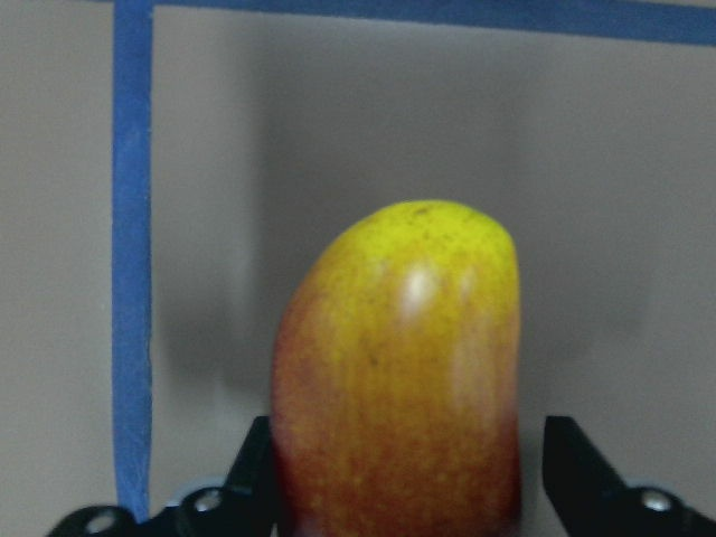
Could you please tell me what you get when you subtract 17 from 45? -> Subtracting 17 from 45 gives 28.
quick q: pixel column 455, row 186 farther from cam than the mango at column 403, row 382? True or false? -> true
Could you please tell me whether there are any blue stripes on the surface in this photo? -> Yes, there are.
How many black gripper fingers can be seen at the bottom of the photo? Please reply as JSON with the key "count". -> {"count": 2}
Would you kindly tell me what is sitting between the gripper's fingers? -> A yellow and red mango
